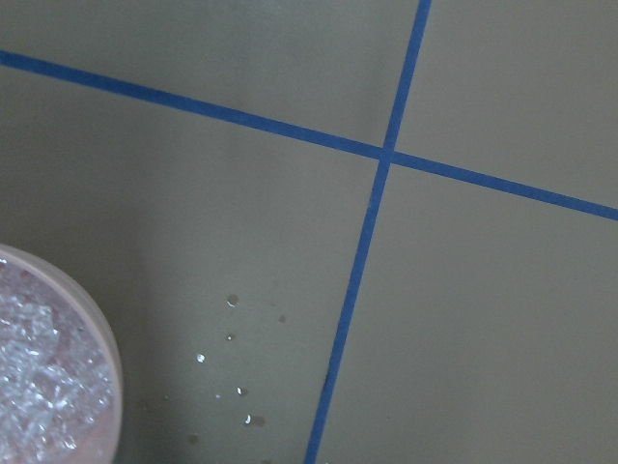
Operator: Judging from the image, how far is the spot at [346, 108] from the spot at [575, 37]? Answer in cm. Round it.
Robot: 21 centimeters
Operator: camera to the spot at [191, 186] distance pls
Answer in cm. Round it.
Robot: 34 centimeters
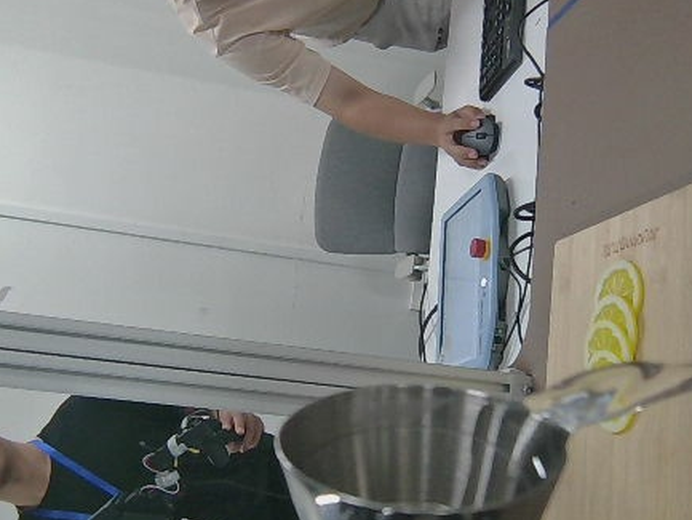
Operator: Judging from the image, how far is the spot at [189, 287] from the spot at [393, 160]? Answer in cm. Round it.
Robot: 84 centimeters
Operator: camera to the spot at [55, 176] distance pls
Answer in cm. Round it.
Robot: 256 centimeters
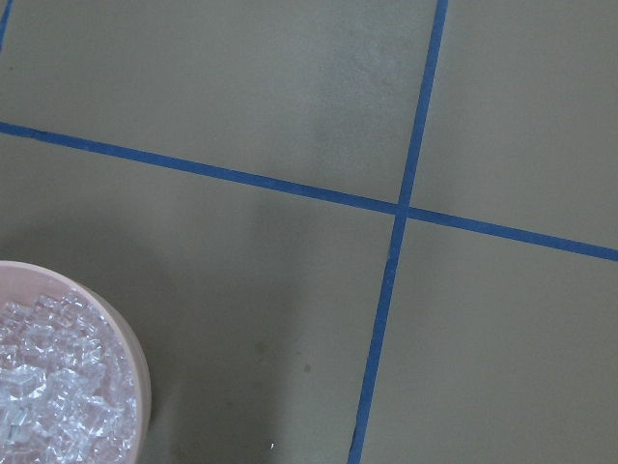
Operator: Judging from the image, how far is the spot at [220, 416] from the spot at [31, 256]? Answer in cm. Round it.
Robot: 22 centimeters
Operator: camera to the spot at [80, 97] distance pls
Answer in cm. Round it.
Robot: 41 centimeters
